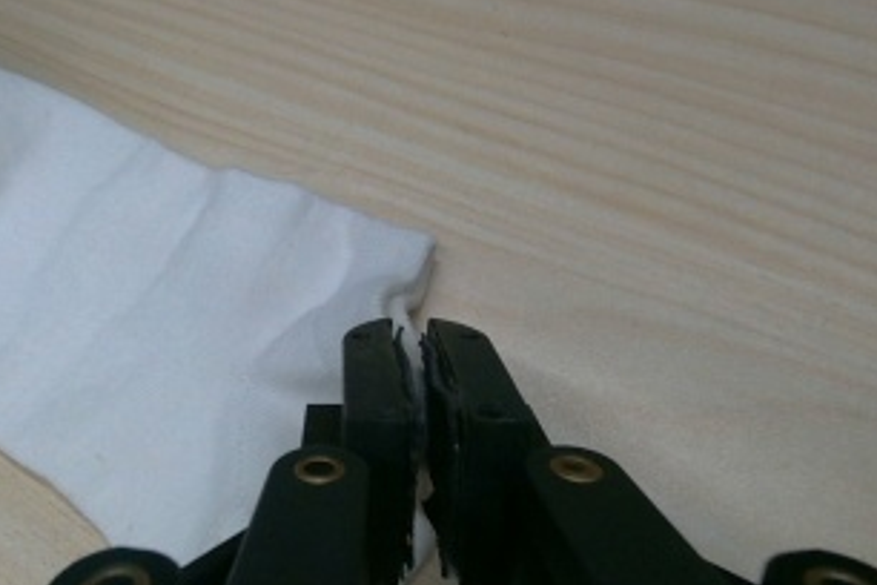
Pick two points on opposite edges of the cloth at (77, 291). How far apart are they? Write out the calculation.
True size: about 8.7 cm
Edges: (13, 458), (139, 134)
Size in the image = sqrt((139 - 13)^2 + (458 - 134)^2) = 348 px
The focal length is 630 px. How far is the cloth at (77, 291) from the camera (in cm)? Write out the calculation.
Depth = focal length * true size / size in the image = 630 * 8.7 / 348 = 15.8 cm
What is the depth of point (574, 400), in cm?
12.4
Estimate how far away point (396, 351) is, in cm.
9.5
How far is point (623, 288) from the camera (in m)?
0.134
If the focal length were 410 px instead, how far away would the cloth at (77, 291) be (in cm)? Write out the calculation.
Depth = focal length * true size / size in the image = 410 * 8.7 / 348 = 10.2 cm
